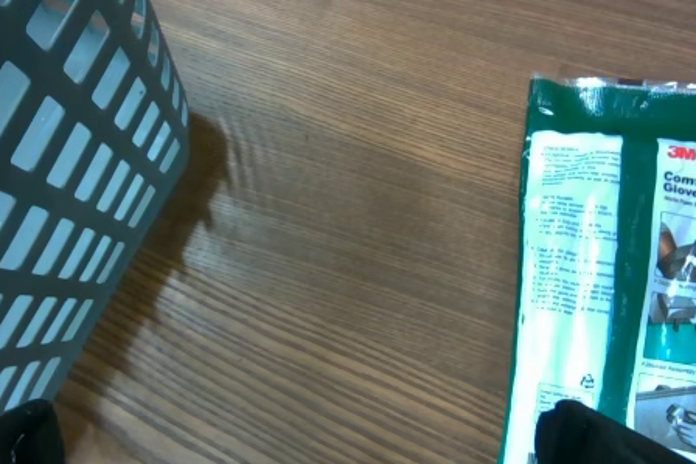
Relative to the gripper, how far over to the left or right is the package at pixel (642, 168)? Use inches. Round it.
8 in right
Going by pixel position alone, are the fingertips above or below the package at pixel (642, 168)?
below
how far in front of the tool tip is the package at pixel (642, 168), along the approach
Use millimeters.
221 mm
